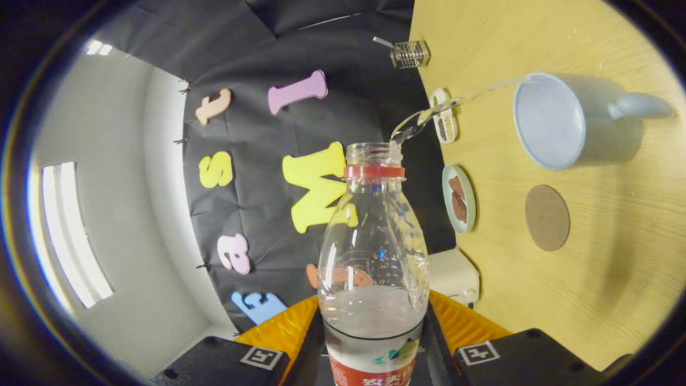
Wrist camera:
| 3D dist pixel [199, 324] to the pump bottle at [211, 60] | Pump bottle not visible. |
| the bottle camera range | 90 mm. |
